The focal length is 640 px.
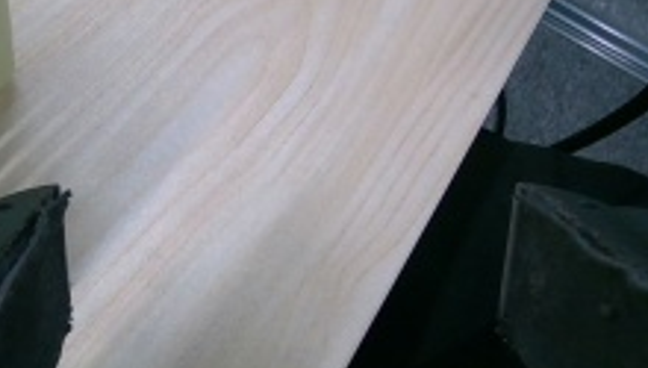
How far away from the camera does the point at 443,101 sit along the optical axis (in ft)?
0.61

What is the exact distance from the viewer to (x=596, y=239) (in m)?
0.08

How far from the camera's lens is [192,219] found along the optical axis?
0.15m

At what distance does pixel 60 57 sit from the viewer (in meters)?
0.15

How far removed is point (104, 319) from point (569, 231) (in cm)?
9.0

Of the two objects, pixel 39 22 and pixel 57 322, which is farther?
pixel 39 22

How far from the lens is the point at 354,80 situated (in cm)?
18.1

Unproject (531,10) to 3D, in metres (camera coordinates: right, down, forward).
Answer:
(0.066, -0.056, 0.217)

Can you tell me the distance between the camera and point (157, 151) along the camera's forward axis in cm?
15.1

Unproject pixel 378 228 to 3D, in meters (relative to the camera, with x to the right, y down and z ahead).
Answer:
(0.013, 0.011, 0.160)

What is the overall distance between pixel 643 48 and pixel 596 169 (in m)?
1.09

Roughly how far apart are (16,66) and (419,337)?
7.64 inches

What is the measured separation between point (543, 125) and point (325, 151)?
1.02 metres

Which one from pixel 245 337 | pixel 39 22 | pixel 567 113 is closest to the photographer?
pixel 245 337

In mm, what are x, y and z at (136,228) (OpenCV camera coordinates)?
(-42, 10, 140)

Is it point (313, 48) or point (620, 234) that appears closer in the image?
point (620, 234)

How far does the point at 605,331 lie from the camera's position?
79 millimetres

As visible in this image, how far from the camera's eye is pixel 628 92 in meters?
1.21

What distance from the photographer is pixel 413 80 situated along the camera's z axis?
0.613 feet

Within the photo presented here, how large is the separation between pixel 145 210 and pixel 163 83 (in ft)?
0.12

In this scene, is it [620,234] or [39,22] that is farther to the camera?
[39,22]

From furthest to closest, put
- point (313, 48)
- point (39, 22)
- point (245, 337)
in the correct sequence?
point (313, 48), point (39, 22), point (245, 337)
